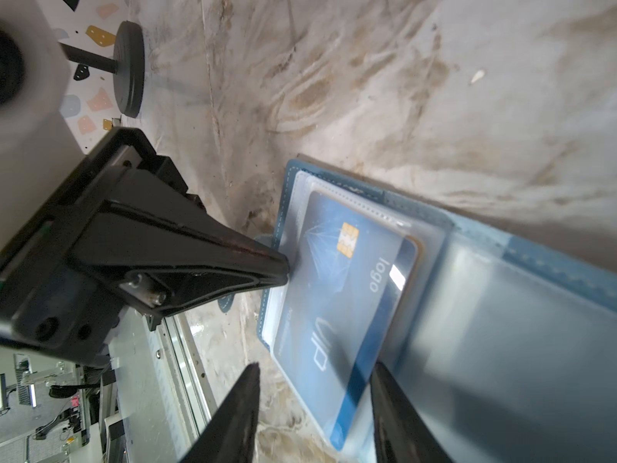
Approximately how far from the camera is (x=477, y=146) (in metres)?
0.076

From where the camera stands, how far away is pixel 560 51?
62 mm

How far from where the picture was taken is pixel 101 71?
471mm

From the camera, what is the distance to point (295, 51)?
0.131 meters

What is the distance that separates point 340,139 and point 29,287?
0.122 metres

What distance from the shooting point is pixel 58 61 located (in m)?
0.077

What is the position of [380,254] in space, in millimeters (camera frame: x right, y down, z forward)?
(26, 7, 91)

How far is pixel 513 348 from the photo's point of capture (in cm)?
6.8

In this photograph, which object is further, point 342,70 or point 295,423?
point 295,423

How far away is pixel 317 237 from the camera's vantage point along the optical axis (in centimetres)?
11.5

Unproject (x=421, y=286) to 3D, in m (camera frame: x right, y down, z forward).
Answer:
(0.038, 0.017, 0.086)

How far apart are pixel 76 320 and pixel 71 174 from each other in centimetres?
5.9

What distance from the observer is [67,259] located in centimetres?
9.5

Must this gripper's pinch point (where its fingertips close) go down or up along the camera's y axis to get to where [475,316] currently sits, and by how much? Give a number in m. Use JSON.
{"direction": "up", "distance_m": 0.027}

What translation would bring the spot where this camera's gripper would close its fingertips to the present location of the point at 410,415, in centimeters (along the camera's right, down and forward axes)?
(2.4, -0.5, -2.8)

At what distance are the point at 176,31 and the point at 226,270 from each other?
0.256 m

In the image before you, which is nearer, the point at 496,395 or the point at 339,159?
the point at 496,395

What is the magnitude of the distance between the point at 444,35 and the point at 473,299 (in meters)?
0.077

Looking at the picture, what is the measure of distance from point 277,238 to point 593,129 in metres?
0.119

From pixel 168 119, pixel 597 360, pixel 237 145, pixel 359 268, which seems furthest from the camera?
pixel 168 119

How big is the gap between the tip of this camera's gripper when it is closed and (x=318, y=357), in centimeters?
2.0

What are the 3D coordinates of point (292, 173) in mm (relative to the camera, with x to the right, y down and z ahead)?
(-8, -27, 132)

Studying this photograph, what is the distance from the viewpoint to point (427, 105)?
0.086 metres

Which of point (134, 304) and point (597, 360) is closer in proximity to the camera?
point (597, 360)

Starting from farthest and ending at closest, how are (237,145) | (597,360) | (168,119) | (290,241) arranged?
(168,119), (237,145), (290,241), (597,360)

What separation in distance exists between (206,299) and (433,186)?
0.388 ft

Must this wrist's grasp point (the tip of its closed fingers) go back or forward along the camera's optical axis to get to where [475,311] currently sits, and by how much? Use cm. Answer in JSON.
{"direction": "back", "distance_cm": 2.0}
